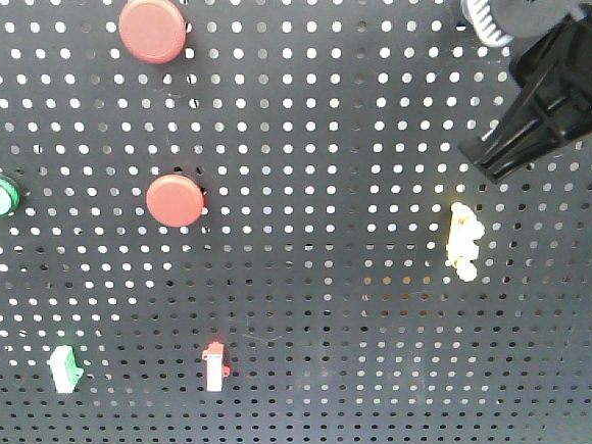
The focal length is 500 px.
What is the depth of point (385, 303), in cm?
41.2
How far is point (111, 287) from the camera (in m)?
0.402
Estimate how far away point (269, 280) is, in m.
0.404
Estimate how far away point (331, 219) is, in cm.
37.9
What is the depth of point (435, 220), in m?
0.380
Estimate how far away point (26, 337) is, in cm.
42.4
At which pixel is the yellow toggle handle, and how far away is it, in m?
(467, 228), 0.344 m
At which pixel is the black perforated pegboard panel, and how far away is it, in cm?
(255, 253), 39.2 cm
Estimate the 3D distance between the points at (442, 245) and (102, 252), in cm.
26.3
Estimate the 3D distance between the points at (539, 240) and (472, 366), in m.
0.127
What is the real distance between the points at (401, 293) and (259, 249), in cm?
12.1
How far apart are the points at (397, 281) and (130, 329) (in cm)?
22.5
